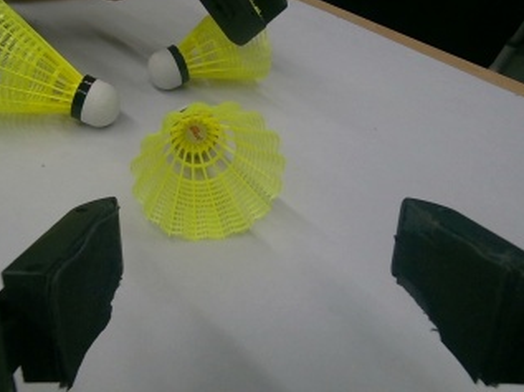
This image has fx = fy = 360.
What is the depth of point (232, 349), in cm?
13.4
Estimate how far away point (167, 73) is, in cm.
24.4
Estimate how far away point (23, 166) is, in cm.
18.7
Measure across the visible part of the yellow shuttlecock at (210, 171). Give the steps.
Actual span ≈ 6.4 cm
Edge pixels: (133, 171), (281, 171)
Span in the image = 281 − 133 = 148 px
